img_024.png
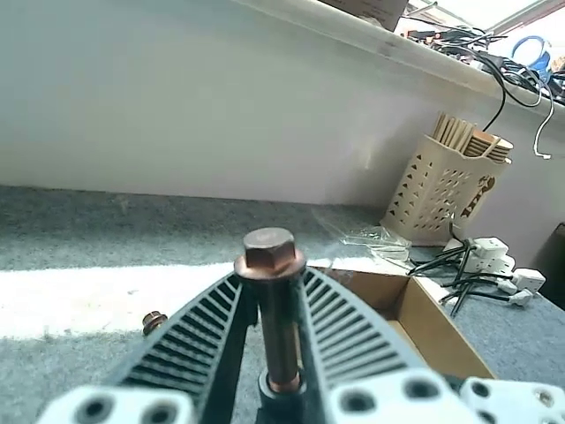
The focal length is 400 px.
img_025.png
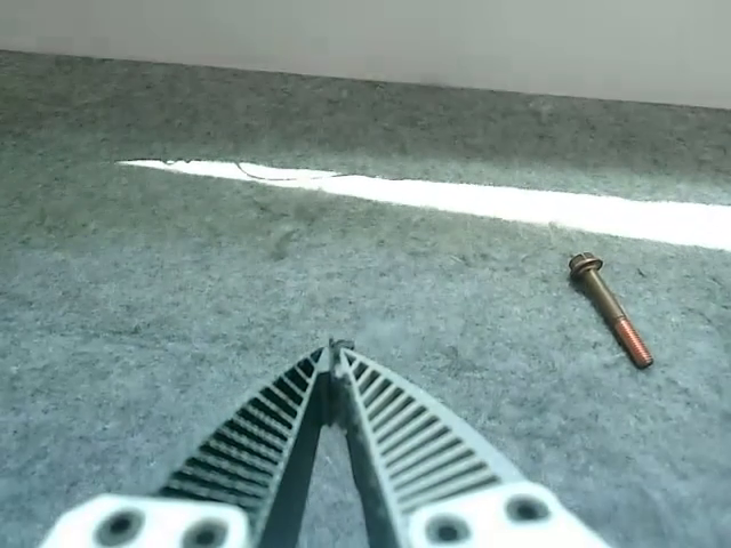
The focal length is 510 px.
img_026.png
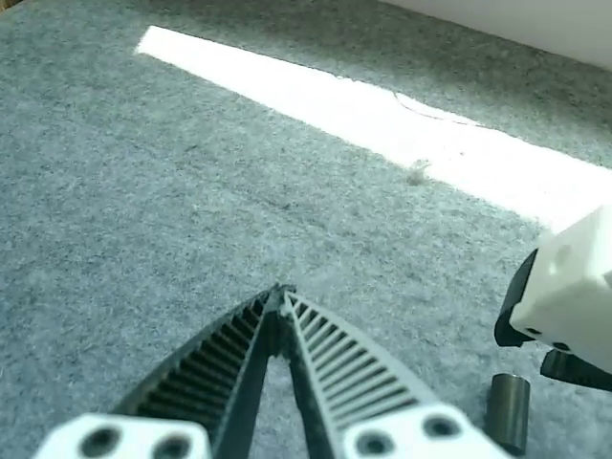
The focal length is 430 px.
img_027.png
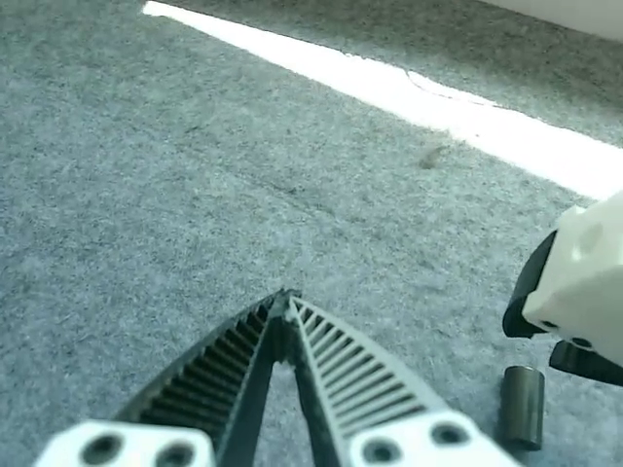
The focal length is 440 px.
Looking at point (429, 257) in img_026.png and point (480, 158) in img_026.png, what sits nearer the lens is point (429, 257) in img_026.png.
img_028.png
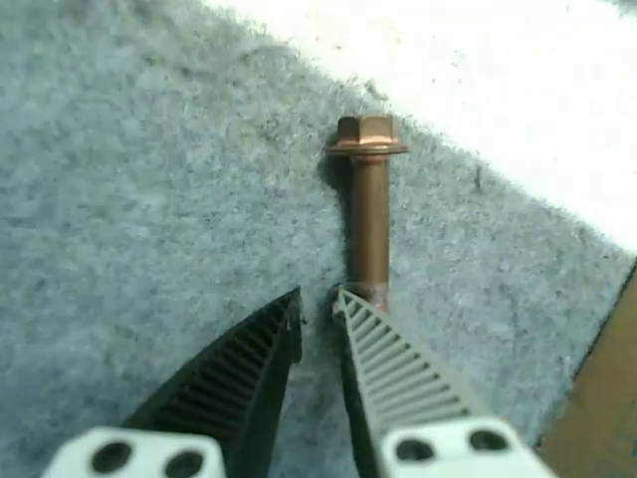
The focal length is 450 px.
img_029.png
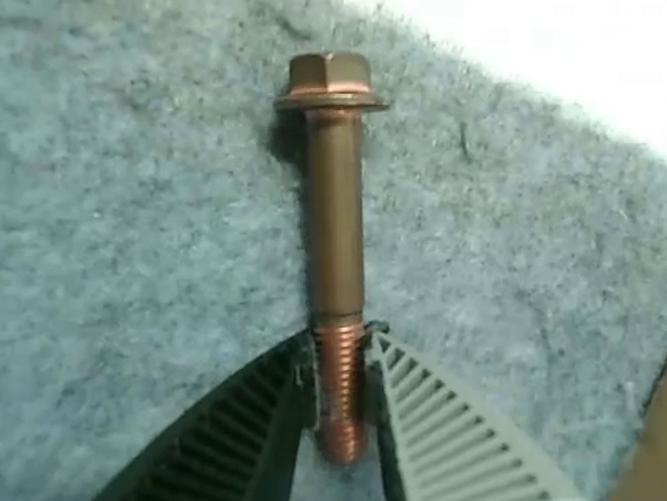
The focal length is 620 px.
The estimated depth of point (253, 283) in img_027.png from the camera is 0.24 metres.
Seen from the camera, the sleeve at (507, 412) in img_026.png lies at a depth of 0.21 metres.
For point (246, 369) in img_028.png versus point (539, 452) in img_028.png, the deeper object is point (539, 452) in img_028.png.
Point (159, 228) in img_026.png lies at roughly 0.27 metres from the camera.
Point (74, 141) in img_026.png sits 0.32 metres from the camera.
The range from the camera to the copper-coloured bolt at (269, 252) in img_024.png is 0.12 metres.
